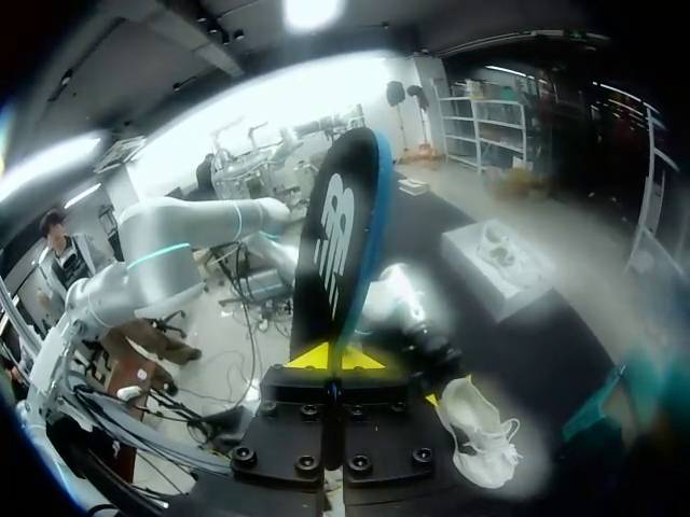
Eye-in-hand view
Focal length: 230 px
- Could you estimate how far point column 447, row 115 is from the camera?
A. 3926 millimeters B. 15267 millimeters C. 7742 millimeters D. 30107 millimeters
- A
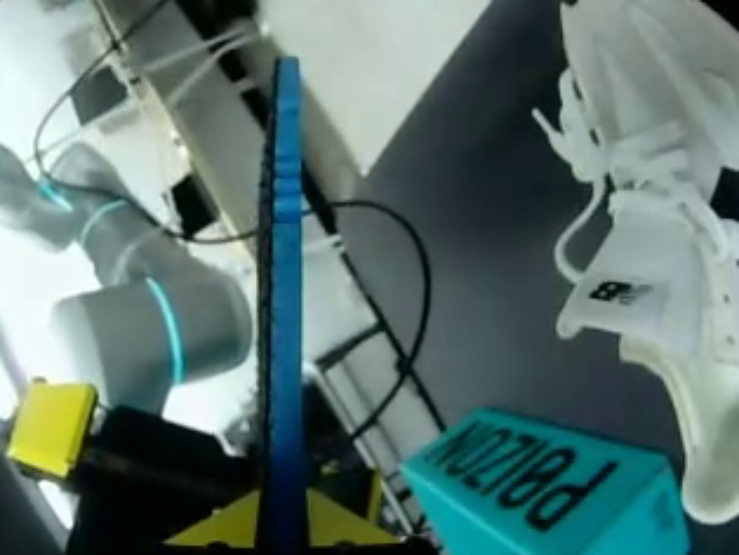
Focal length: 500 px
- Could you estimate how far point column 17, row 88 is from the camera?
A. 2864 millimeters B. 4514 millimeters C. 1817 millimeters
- A
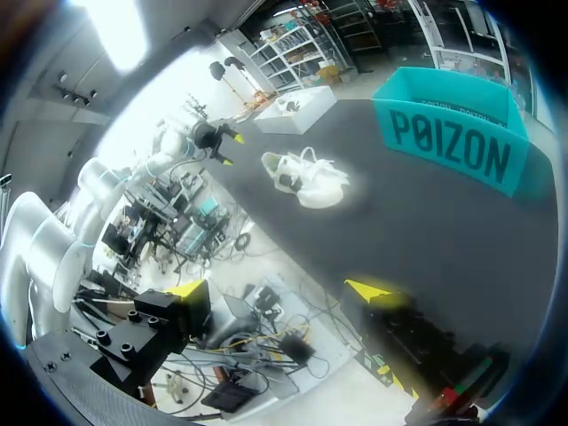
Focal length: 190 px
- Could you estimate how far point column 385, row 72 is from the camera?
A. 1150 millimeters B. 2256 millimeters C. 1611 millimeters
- B
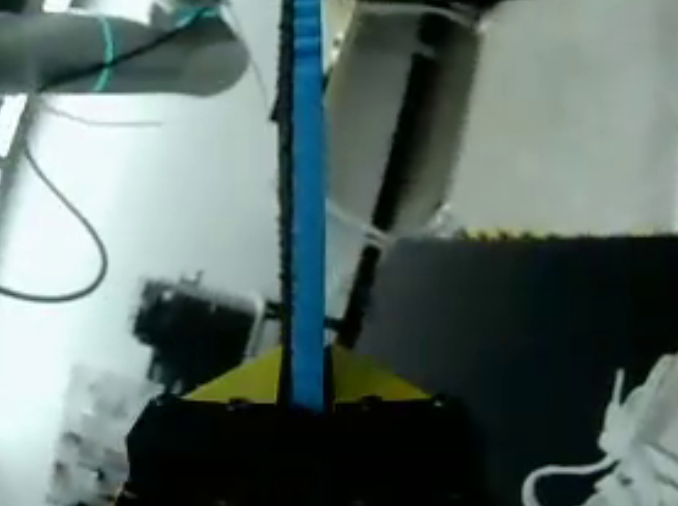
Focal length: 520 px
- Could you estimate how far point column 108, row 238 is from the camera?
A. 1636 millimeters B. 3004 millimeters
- B
